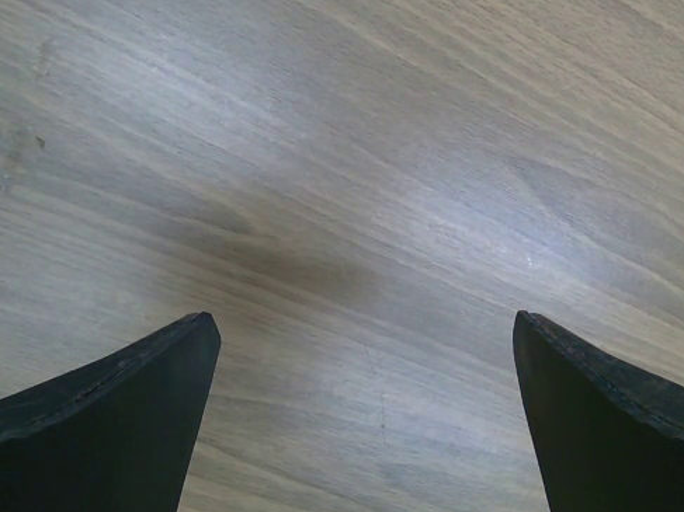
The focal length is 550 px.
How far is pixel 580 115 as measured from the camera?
0.219 metres

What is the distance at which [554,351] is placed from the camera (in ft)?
0.381

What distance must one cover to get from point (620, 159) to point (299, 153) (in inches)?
5.31

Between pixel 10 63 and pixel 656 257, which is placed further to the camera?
pixel 656 257

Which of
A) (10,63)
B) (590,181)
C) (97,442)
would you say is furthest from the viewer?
(590,181)

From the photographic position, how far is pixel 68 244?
0.191 meters

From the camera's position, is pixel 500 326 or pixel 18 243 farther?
pixel 500 326

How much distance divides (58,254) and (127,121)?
0.165 feet

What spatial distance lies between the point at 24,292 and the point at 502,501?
0.673 feet

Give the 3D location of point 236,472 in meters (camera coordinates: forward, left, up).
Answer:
(0.211, 0.040, -0.083)

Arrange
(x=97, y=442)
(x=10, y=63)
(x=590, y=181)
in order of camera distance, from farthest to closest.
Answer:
(x=590, y=181) > (x=10, y=63) > (x=97, y=442)

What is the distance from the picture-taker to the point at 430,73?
206 mm

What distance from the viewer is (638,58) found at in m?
0.220

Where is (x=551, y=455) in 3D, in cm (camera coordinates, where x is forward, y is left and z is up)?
(11.8, -4.7, -4.5)

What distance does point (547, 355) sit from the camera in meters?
0.121

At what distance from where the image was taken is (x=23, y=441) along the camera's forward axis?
0.076m

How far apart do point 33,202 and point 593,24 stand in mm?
218

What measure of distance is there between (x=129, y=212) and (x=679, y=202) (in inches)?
8.87

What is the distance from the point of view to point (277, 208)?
202mm

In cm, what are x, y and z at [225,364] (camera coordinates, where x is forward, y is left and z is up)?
(20.6, 4.3, -4.0)

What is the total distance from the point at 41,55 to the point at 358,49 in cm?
10.4

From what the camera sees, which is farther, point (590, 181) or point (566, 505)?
point (590, 181)

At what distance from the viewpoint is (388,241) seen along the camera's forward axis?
0.211m
